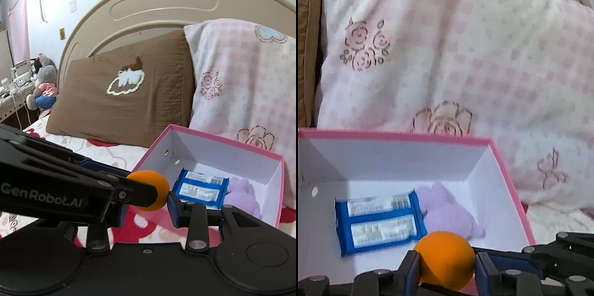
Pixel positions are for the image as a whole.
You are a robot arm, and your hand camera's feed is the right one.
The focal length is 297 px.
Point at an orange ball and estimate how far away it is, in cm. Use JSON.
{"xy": [445, 258], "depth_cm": 14.8}
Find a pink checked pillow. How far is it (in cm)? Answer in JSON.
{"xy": [482, 57], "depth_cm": 38.7}
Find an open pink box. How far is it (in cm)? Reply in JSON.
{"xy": [395, 135], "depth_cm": 38.2}
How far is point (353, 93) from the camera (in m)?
0.372
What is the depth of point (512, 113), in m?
0.452
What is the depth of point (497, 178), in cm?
43.0
